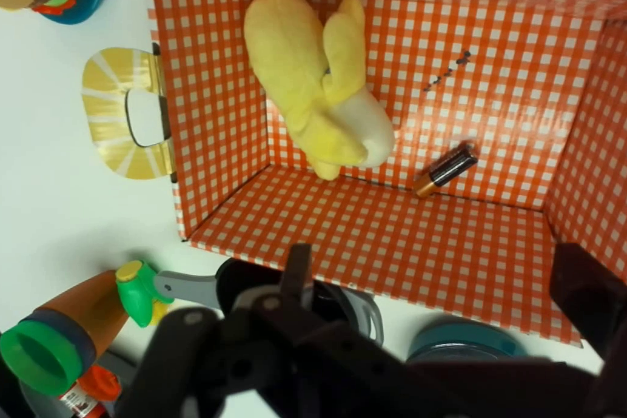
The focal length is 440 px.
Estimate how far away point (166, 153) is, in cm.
26.8
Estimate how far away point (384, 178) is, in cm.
34.1
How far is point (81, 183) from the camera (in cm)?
44.8
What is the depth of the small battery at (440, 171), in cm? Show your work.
Real size ≈ 5.1 cm
Opposite edges: (412, 190), (473, 150)
Size in pixels = √((473 - 412)² + (190 - 150)²) = 73 px
Distance = focal length · real size / size in pixels = 440 · 5.1 / 73 = 30.7 cm
